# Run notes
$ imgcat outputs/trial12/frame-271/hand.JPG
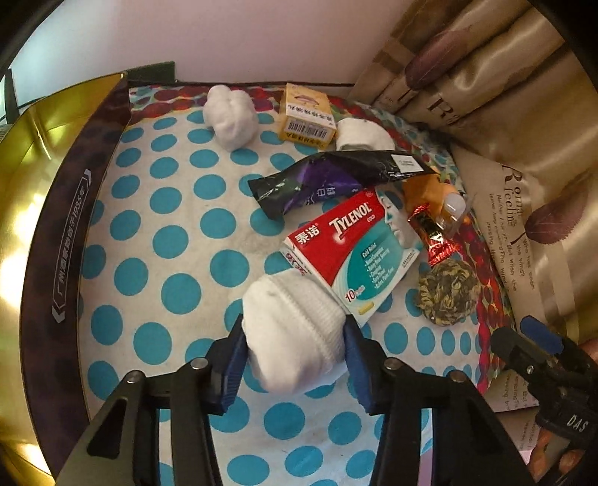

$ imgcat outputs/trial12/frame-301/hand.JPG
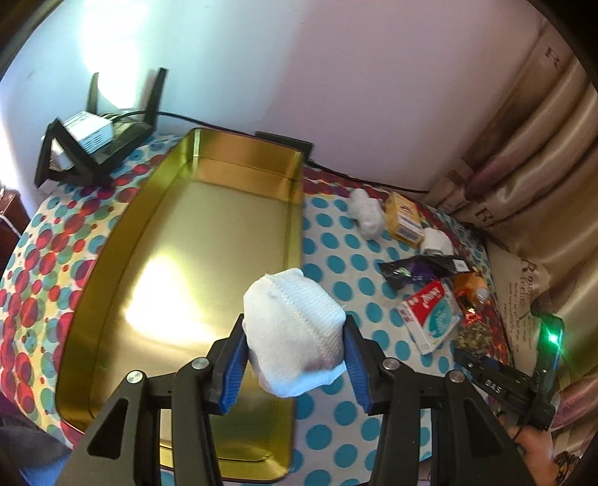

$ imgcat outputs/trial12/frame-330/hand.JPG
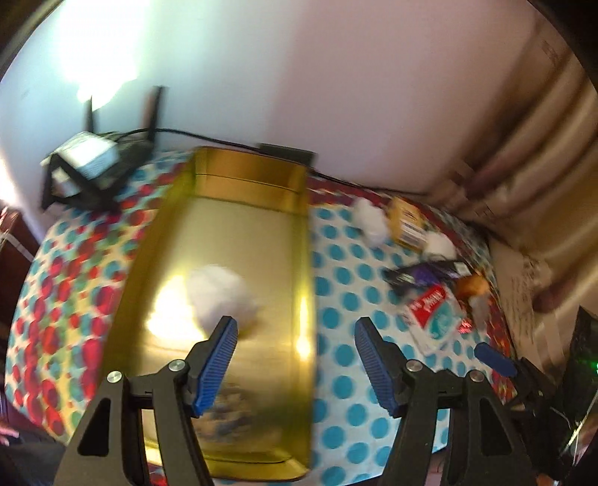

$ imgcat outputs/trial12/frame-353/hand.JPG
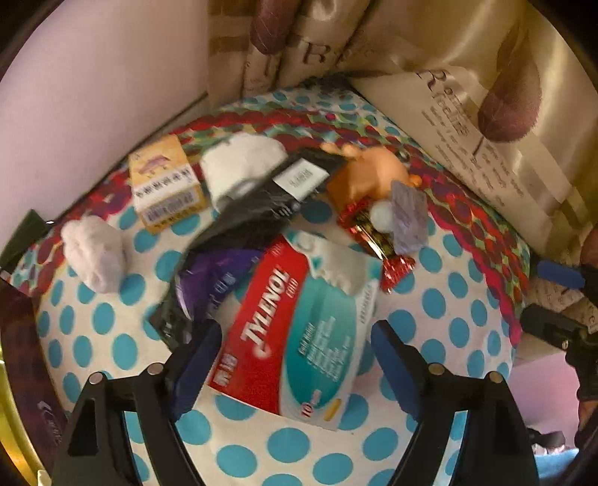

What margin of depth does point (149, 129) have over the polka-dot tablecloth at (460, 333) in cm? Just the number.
6.3
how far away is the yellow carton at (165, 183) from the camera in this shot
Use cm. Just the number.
13.9
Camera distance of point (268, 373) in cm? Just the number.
10.0
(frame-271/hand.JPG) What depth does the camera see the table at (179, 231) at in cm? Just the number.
13.3
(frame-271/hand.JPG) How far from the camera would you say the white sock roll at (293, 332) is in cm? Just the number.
9.2
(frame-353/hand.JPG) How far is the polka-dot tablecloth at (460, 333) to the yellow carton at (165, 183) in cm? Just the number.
24.6
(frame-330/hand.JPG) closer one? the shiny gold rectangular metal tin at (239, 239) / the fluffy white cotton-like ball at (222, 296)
fluffy white cotton-like ball
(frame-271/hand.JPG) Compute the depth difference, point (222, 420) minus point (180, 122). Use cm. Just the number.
-7.5
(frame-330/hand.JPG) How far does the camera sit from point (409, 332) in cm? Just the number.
24.8
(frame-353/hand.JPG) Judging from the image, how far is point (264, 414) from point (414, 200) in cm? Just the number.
16.8
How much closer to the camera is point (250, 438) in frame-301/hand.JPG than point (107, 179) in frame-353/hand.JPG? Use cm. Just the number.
4.6
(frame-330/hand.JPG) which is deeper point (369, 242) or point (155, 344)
point (369, 242)
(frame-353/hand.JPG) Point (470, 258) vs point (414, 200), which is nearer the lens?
point (414, 200)
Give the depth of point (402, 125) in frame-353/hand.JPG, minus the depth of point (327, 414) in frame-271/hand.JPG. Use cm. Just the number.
14.8
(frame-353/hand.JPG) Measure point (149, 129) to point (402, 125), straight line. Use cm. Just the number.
33.5
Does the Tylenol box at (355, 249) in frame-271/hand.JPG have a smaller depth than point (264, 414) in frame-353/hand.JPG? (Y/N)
N
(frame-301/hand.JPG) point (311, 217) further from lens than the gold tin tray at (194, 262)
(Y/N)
Y
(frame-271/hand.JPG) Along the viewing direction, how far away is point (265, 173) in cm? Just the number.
17.5
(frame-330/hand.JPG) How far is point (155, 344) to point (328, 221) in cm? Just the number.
26.0
